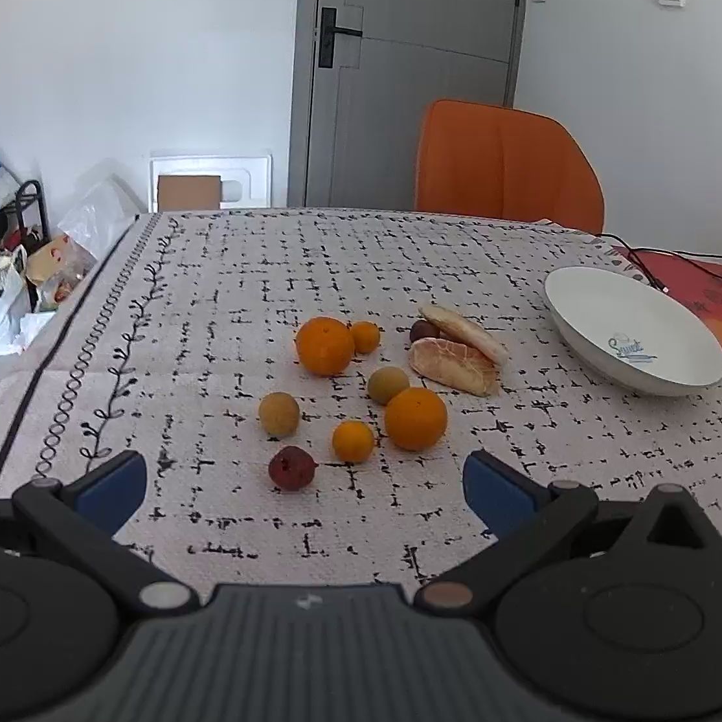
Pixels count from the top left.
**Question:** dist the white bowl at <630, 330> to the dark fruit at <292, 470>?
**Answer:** approx. 392 millimeters

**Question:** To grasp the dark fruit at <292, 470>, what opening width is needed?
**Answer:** approx. 24 millimeters

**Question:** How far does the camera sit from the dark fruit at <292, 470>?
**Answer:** approx. 252 millimeters

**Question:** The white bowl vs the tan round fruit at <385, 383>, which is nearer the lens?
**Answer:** the tan round fruit

